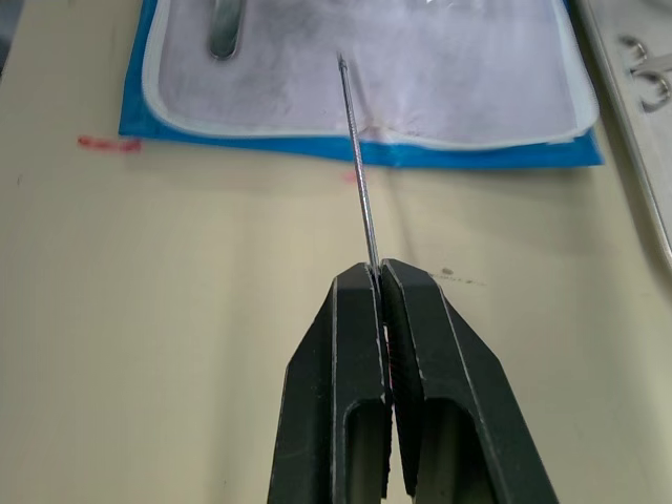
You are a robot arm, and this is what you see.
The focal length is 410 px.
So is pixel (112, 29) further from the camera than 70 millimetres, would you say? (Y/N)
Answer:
Y.
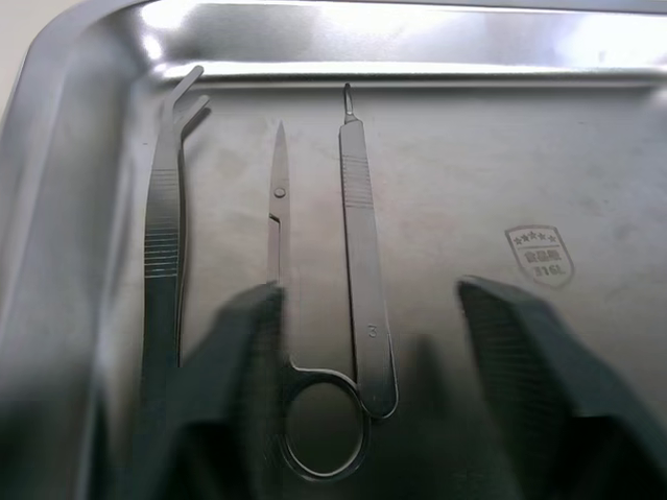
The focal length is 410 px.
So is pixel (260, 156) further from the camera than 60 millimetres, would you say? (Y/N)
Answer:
Y.
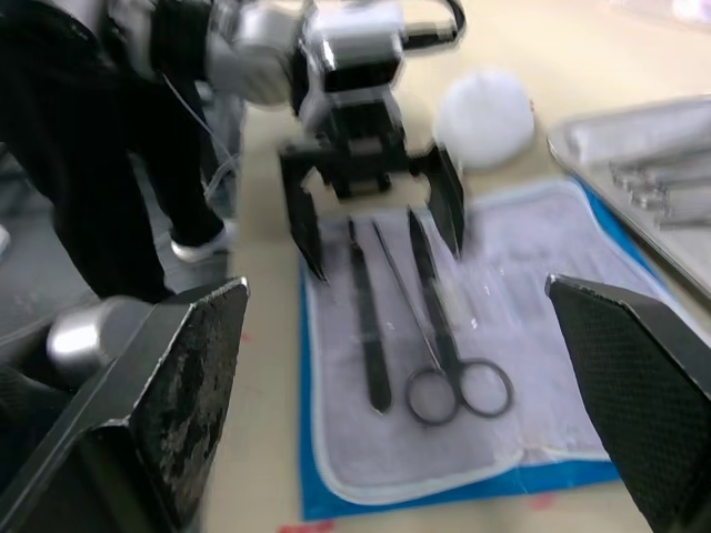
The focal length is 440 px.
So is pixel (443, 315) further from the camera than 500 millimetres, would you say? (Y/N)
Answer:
N.
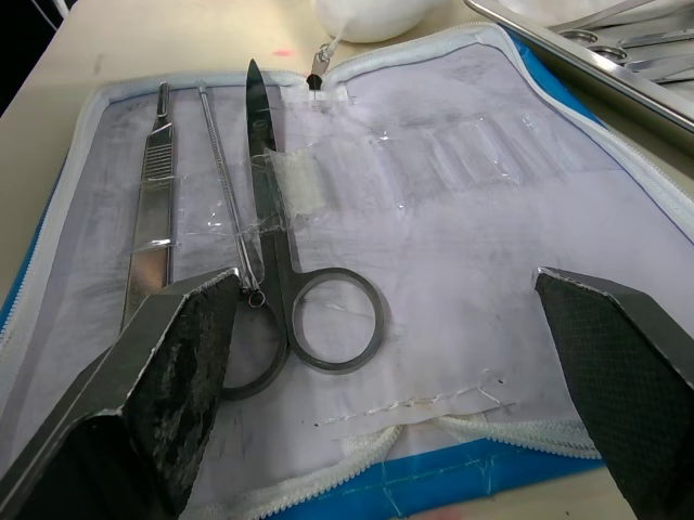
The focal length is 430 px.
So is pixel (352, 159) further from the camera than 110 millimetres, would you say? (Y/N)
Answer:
Y.
